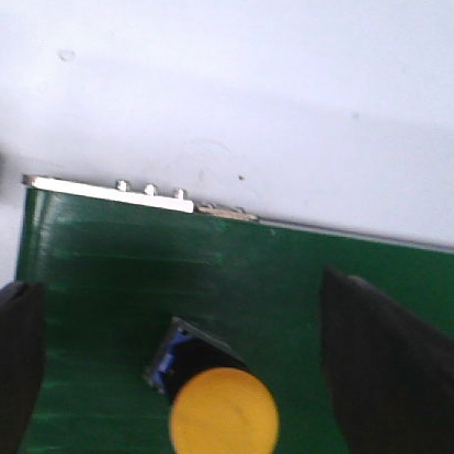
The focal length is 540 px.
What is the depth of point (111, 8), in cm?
31.4
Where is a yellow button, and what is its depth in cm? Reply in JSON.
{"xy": [225, 422], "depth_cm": 17.3}
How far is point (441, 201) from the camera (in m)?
0.344
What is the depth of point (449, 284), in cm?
27.3
